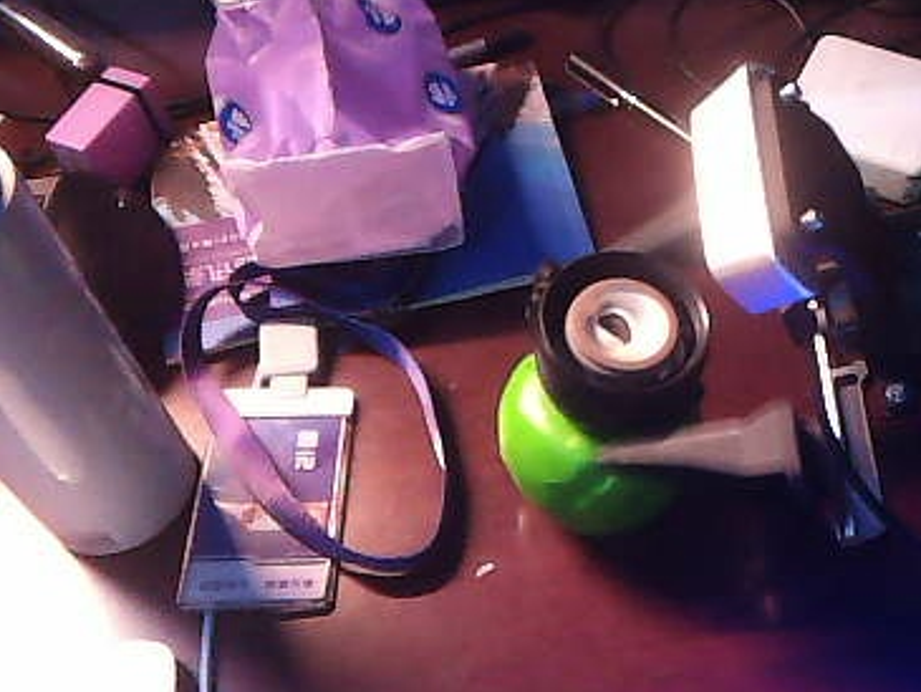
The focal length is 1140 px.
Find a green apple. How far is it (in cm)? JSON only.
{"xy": [563, 463], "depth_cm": 42.7}
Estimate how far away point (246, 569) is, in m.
0.47
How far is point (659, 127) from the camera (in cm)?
62.1
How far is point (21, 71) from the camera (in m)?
0.66
